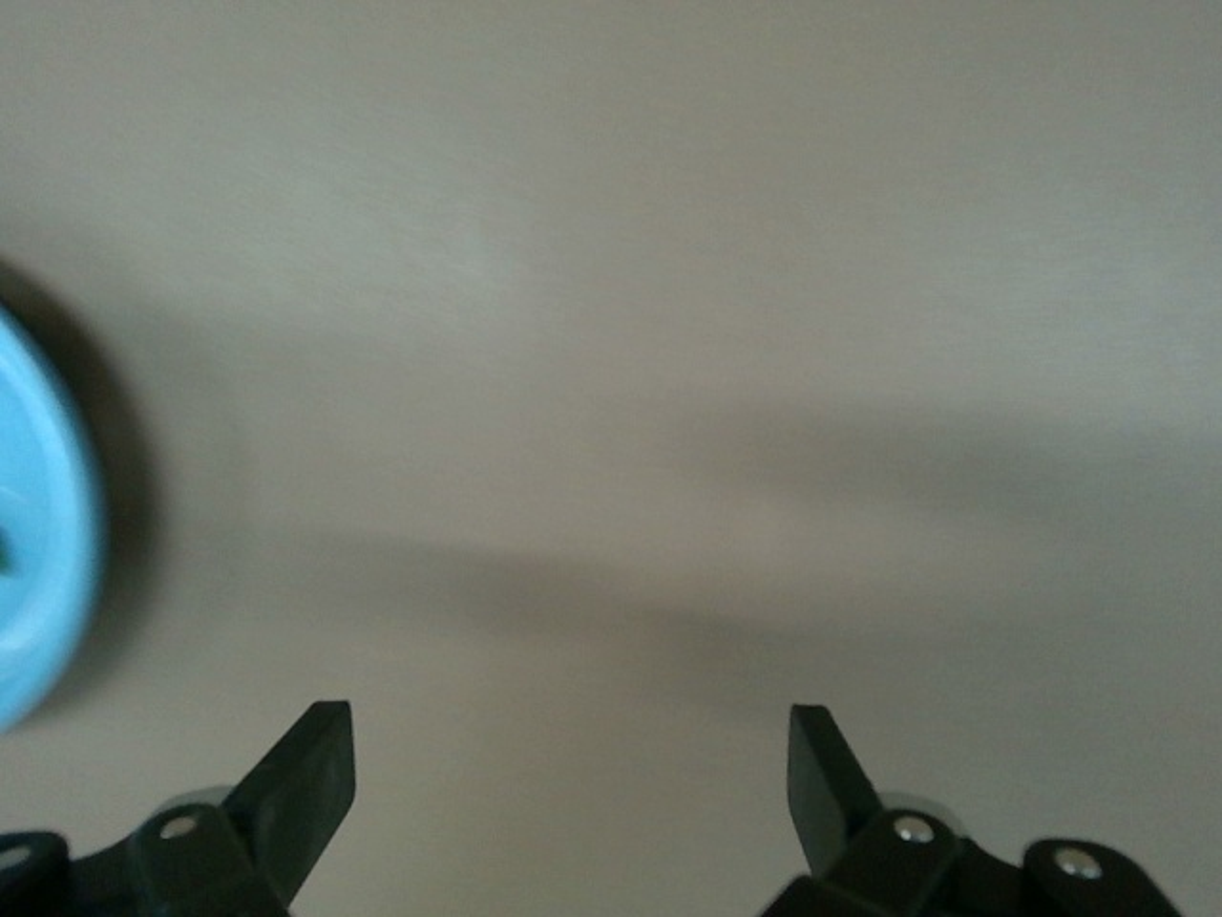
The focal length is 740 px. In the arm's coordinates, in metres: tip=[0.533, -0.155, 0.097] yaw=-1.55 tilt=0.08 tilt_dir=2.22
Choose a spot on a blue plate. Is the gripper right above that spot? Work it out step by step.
Blue plate: pixel (52, 526)
Going straight down, the gripper lands at: (607, 600)
Offset right in the picture ~ -0.205 m
Offset up in the picture ~ 0.029 m
Picture right, in the arm's axes = (cos(yaw), sin(yaw)) = (cos(-1.55), sin(-1.55)) = (0.021, -1.000)
Picture up, in the arm's axes = (-sin(yaw), cos(yaw)) = (1.000, 0.021)
Move = offset right * picture right + offset up * picture up = -0.205 * (0.021, -1.000) + 0.029 * (1.000, 0.021) = (0.025, 0.206) m
Goal = tip + move = (0.533, -0.155) + (0.025, 0.206) = (0.558, 0.051) m
Length of the move = sqrt(0.025**2 + 0.206**2) = 0.208 m
Lined up (within 0.02 m)? 0.208 >= 0.02, so no
